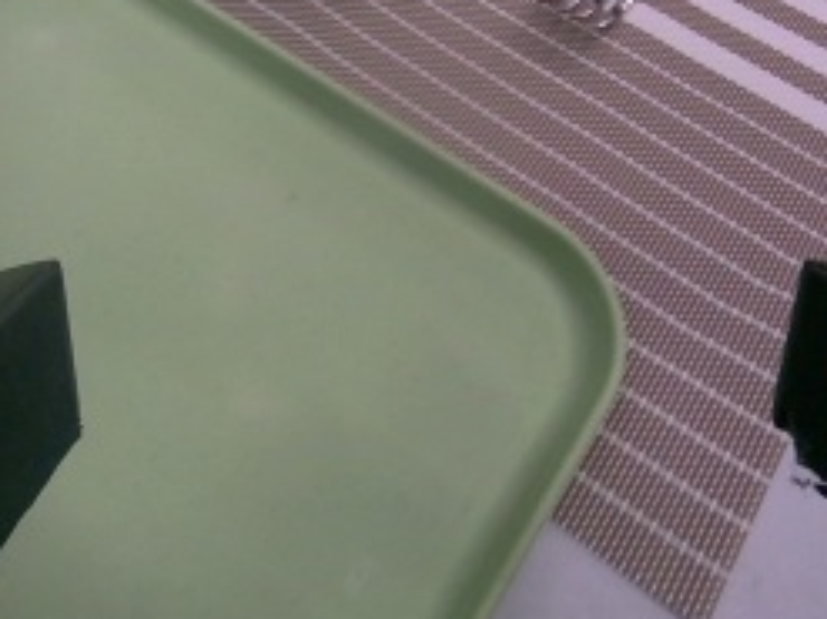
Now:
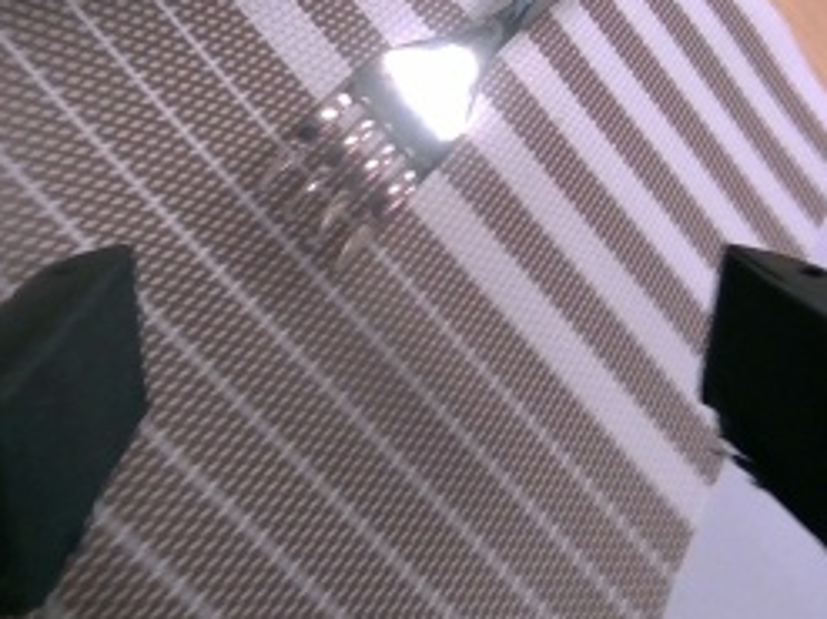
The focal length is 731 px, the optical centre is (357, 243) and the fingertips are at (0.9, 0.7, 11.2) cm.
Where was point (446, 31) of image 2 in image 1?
out of view
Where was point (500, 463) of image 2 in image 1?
[723, 137]
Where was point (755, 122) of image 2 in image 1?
out of view
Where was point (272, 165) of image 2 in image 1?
[541, 14]
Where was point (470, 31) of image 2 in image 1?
out of view
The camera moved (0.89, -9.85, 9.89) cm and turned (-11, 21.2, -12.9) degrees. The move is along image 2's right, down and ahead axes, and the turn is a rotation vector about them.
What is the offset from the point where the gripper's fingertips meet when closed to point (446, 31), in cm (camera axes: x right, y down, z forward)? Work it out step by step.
Same point in image 1: out of view, so can't triangulate
Estimated depth ≈ 15.0 cm
Right of the camera = (x − centre x) × depth / focal length = (446 − 357) × 15.0 / 731 = 1.8 cm
Down from the camera = (y − centre y) × depth / focal length = (31 − 243) × 15.0 / 731 = -4.4 cm
From the fingertips = (right, down, depth) − fingertips = (1.8, -4.4, 15.0) − (0.9, 0.7, 11.2) = (0.9, -5.1, 3.8) cm
Between the fingers? no
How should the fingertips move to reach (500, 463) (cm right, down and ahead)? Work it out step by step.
Same point in image 1: (723, 137)
Lens distortion: small
Without the rotation = (723, 137) rotated by (11, -21.2, 12.9) degrees = (462, 58)
Shift in y = 58 − 463 = -405 px
Pixels from centre = 58 − 243 = -185 px
Depth = (focal length × move down − pixels from centre × move ahead) / shift = (731 × (-9.85) − (-185) × 9.89) / (-405) = (-7200.35 − (-1829.65)) / (-405) = -5370.7 / (-405) = 13.3 cm
Right of the camera = (x − centre x) × depth / focal length = (500 − 357) × 13.3 / 731 = 2.6 cm
Down from the camera = (y − centre y) × depth / focal length = (463 − 243) × 13.3 / 731 = 4.0 cm
From the fingertips = (right, down, depth) − fingertips = (2.6, 4.0, 13.3) − (0.9, 0.7, 11.2) = (1.7, 3.3, 2.1) cm
Between the fingers? no
